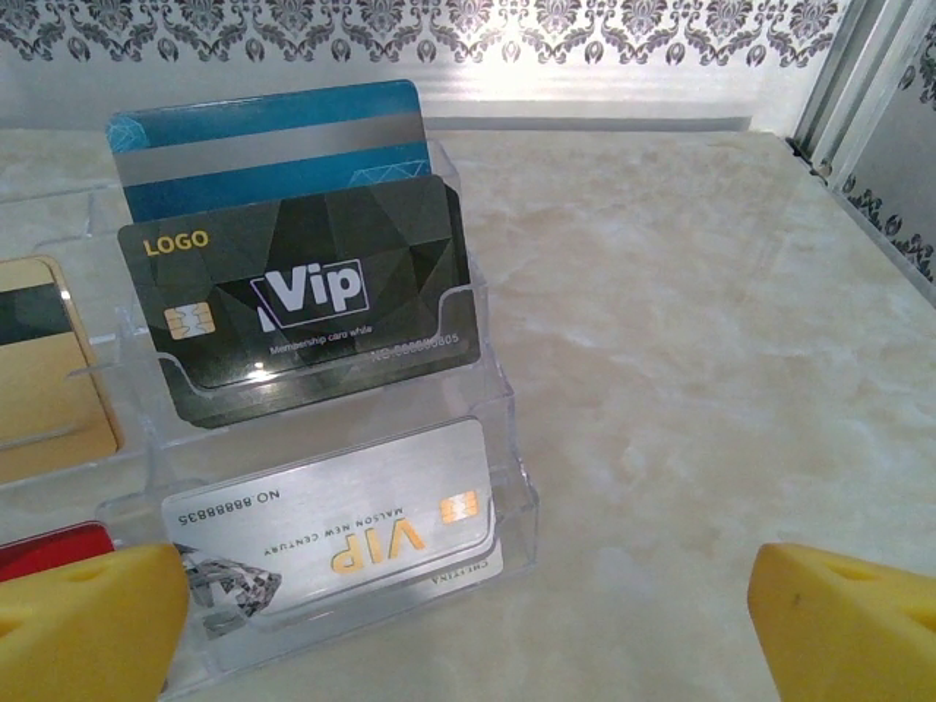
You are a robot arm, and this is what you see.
Keeping the gripper fixed, to line up with it the red card at column 79, row 541 would have to be pushed in this view to the right.
Considering only the image's vertical axis, the way the blue card at column 190, row 160 lies from the dark card at column 261, row 293 is up.
to get centred horizontally in the frame, the dark card at column 261, row 293 needs to go right.
As viewed by the camera, the gripper fingers sit, relative to the blue card at column 190, row 160, on the right.
The way the red card at column 79, row 541 must go, vertically in the frame, to land at the dark card at column 261, row 293 is up.
